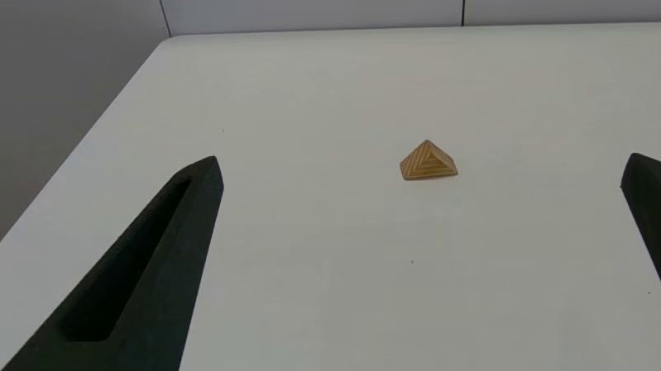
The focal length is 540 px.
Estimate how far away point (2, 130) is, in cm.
83.0
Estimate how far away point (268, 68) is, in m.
0.631
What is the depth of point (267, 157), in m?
0.492
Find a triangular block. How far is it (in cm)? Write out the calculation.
Location: (428, 164)
Edge pixels: (401, 162), (449, 156)
Size in the image = sqrt((449 - 401)^2 + (162 - 156)^2) = 48 px
True size ≈ 4.2 cm
Depth = focal length * true size / size in the image = 540 * 4.2 / 48 = 47.2 cm
